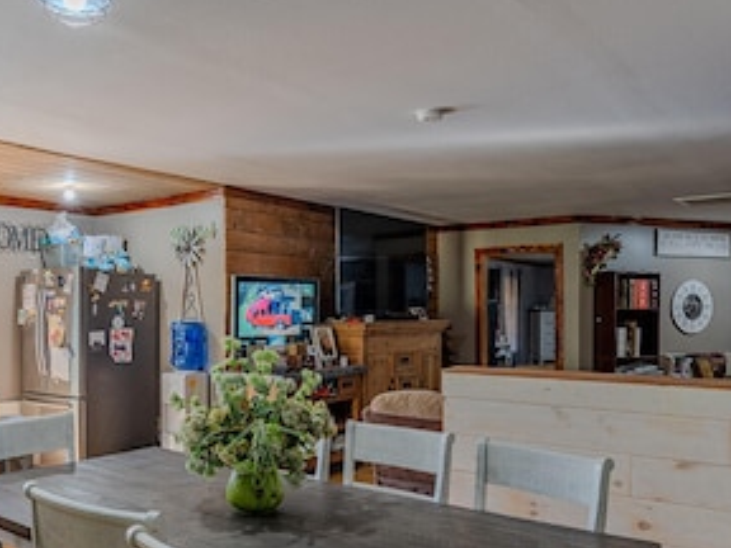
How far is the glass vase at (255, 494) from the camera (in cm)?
209.2
